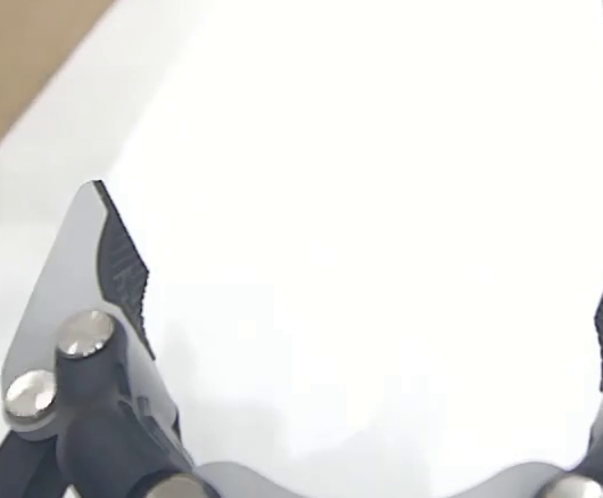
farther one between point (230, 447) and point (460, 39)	point (460, 39)
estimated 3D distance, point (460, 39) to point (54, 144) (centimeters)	27.4
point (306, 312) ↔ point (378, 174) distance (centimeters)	9.0
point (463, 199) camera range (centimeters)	32.3
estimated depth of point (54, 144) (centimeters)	33.2
